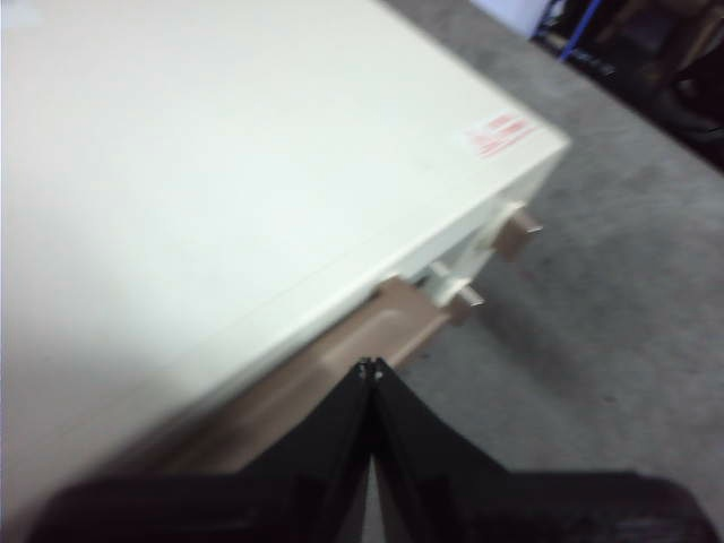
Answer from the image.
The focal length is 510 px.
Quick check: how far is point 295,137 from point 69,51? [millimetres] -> approx. 99 millimetres
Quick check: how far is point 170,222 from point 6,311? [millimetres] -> approx. 53 millimetres
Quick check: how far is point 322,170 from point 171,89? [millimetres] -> approx. 72 millimetres
